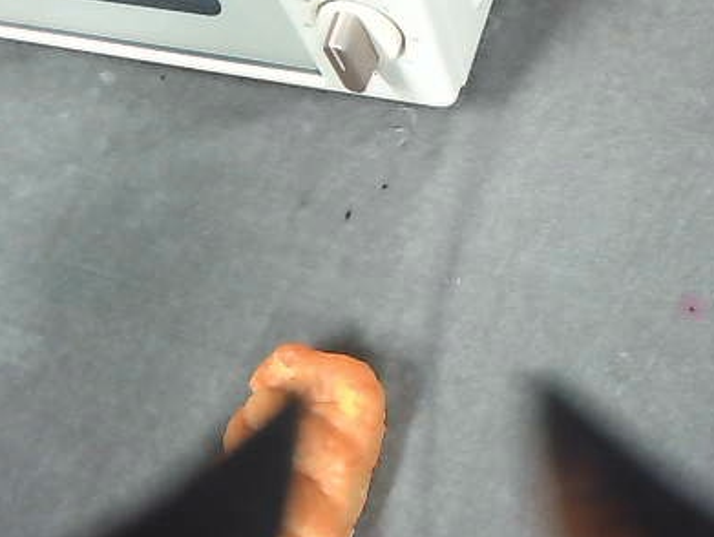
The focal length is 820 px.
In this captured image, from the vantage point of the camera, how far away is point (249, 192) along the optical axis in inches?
15.85

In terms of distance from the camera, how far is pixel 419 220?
0.371m

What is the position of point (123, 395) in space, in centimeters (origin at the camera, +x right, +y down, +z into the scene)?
(-10.3, 5.5, 38.0)

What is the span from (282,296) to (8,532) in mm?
149

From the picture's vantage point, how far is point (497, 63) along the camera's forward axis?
0.390 metres

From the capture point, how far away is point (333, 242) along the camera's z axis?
14.94 inches

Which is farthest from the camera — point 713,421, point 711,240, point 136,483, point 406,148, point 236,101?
point 236,101

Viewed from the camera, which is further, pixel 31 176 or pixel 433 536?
pixel 31 176

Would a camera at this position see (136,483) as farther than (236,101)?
No

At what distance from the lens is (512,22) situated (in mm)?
396

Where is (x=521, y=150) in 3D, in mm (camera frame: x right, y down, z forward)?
(75, -54, 369)

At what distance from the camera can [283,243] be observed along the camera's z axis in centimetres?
38.7

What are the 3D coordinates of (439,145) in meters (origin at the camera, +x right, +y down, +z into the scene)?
(0.038, -0.058, 0.382)

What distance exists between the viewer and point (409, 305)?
35.7 centimetres

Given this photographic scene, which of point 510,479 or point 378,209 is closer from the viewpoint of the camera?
point 510,479

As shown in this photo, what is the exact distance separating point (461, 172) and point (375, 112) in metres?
0.057

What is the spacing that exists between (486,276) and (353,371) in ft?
0.242

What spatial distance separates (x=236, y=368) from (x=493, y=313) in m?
0.115

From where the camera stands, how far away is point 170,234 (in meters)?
0.406

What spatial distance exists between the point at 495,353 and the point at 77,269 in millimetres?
209

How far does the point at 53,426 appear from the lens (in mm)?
383

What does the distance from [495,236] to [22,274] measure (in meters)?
0.233

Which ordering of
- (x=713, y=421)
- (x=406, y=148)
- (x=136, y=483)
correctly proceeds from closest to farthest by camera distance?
1. (x=713, y=421)
2. (x=136, y=483)
3. (x=406, y=148)
